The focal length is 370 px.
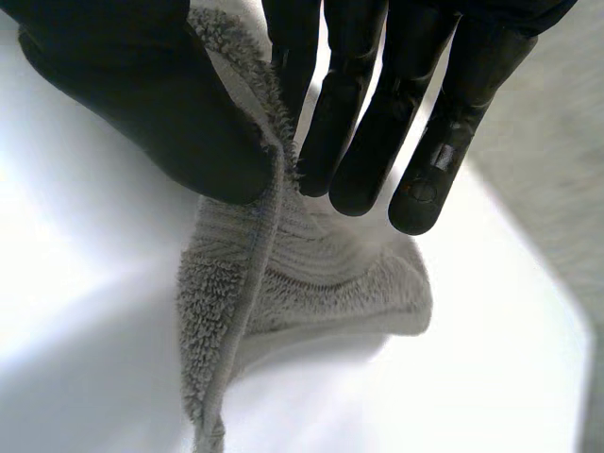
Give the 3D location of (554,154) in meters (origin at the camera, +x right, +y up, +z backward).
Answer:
(0.416, 0.112, -0.598)

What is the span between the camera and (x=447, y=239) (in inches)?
21.24

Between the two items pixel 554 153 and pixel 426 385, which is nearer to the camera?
pixel 426 385

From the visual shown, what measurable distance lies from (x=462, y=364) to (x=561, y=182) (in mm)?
380

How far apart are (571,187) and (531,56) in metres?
0.219

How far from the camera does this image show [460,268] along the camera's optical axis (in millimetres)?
521

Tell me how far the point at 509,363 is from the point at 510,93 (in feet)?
1.399

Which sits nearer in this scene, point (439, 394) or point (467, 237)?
point (439, 394)

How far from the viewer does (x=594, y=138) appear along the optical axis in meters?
0.560

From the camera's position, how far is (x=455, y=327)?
451mm

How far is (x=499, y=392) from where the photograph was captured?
438 mm

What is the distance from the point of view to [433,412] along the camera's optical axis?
1.203 ft

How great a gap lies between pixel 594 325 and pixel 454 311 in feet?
1.201

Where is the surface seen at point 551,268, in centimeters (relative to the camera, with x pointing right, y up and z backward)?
(44.9, -8.0, -65.3)

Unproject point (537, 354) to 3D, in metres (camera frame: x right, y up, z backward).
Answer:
(0.337, -0.185, -0.519)

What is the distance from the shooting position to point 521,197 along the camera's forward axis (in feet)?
2.133

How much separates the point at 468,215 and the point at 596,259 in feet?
0.745

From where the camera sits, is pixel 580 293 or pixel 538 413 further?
pixel 580 293

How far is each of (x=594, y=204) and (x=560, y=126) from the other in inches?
5.30

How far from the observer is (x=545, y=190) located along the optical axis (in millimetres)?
622

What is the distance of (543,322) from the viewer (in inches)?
22.42
